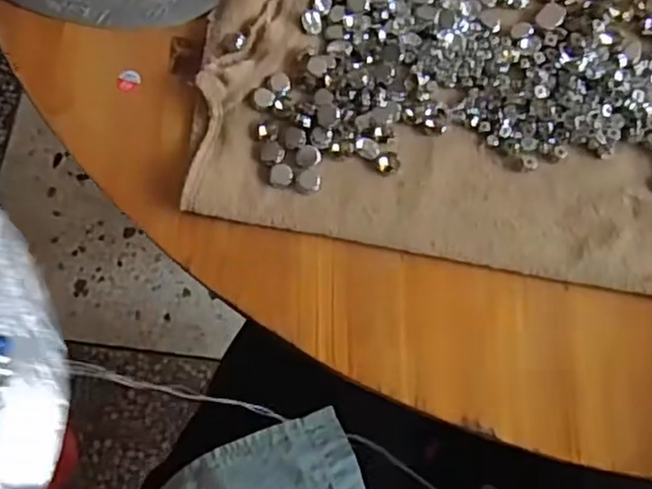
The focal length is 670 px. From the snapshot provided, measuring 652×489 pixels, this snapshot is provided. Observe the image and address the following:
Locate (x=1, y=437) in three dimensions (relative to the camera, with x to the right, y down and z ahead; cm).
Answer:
(-13.9, 8.1, 29.3)

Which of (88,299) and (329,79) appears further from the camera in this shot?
(88,299)

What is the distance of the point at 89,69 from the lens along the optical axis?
365 mm

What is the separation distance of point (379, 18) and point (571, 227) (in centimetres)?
14.7

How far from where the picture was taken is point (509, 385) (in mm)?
322

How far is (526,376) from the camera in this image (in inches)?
12.73

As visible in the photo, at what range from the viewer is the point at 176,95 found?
359mm

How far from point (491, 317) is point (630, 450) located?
84 mm

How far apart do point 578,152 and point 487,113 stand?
5.0cm

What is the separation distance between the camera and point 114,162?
13.80 inches

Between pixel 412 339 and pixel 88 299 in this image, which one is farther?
pixel 88 299

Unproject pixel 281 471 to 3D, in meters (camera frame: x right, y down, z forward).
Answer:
(-0.026, 0.133, 0.410)

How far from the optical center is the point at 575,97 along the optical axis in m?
0.342

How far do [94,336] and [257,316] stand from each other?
784 mm

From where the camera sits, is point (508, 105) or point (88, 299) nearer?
point (508, 105)

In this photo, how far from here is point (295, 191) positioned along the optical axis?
33.8 cm

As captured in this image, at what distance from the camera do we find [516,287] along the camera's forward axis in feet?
1.086

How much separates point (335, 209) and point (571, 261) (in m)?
0.116

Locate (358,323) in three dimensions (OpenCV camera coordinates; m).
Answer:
(0.016, 0.037, 0.329)

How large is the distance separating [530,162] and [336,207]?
100 mm

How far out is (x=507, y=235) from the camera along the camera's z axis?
0.331m
